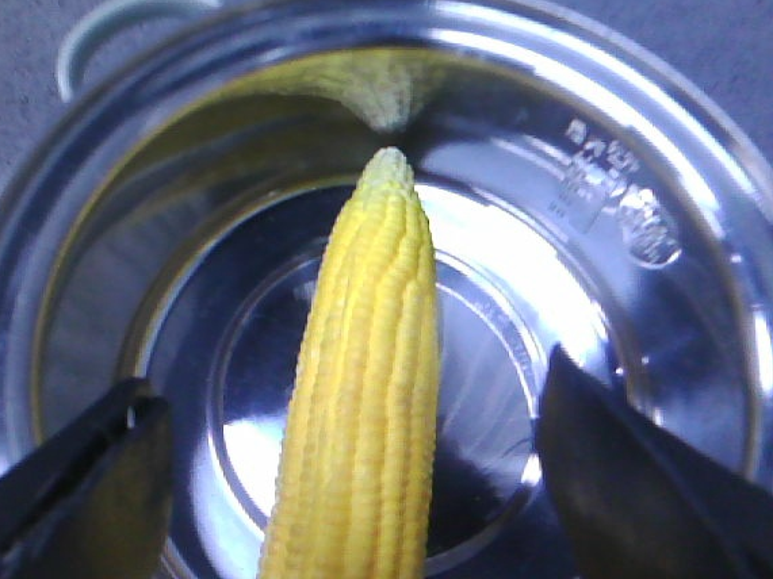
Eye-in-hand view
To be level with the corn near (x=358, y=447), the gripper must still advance 2.7 inches.
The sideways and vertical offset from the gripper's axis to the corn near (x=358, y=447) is 0.1 inches to the right and 2.3 inches down.
